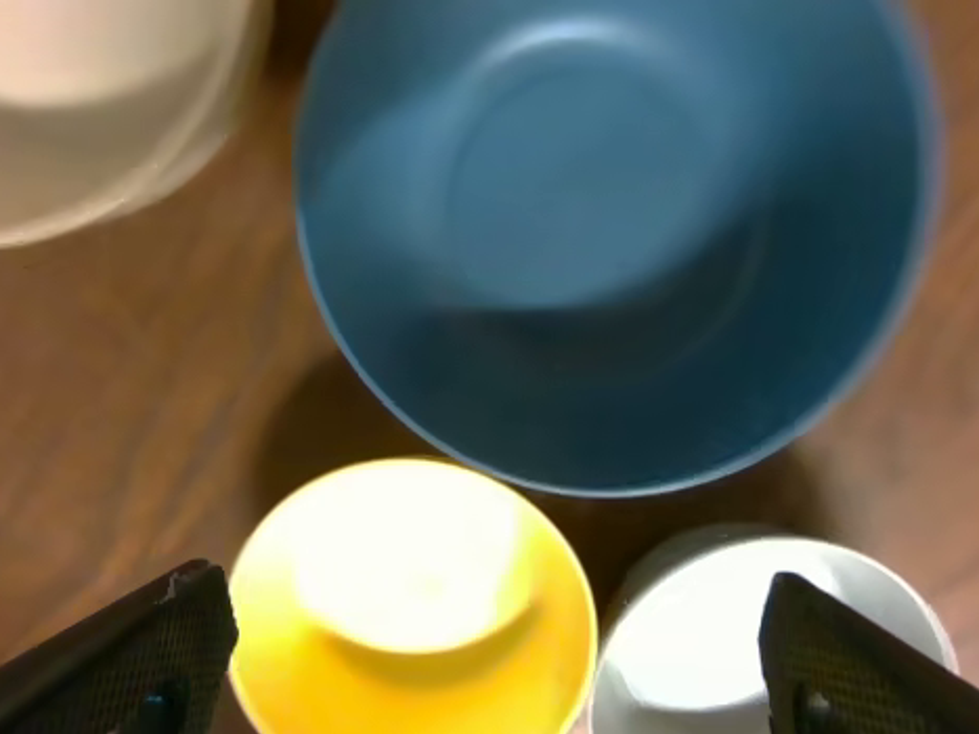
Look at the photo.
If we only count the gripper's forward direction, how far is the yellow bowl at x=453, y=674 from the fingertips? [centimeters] 11.8 cm.
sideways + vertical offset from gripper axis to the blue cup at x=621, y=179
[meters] Right 0.046 m / up 0.035 m.
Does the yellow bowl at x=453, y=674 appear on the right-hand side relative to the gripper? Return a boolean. False
